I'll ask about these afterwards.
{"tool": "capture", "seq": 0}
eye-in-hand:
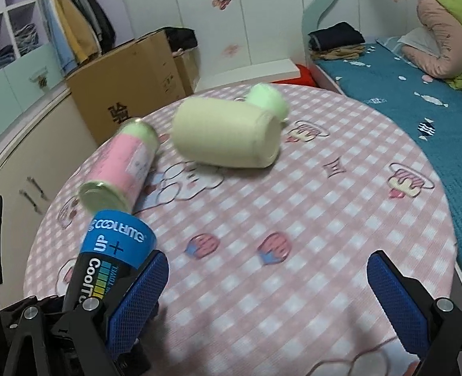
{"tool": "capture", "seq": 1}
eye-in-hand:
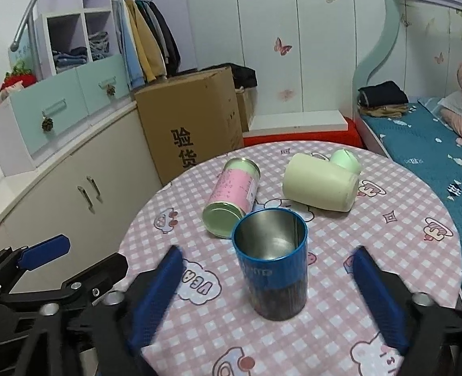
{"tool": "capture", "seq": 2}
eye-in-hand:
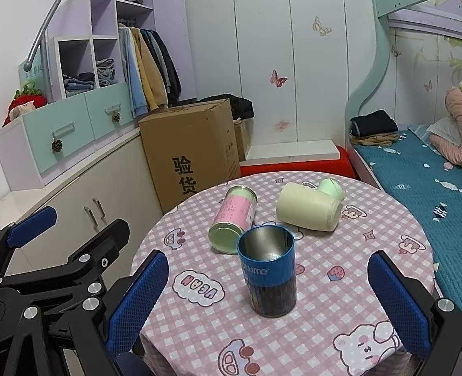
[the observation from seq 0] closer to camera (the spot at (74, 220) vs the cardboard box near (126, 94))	spot at (74, 220)
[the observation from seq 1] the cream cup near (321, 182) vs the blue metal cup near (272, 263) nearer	blue metal cup
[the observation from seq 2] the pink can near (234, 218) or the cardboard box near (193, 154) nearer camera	pink can
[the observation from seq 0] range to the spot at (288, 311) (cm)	15.7
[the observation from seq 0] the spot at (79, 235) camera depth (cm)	27.8
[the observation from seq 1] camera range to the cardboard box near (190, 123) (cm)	114.2
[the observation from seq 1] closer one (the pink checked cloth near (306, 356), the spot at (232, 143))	pink checked cloth near (306, 356)
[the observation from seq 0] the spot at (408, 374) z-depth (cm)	9.3
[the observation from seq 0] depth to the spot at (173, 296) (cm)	19.0
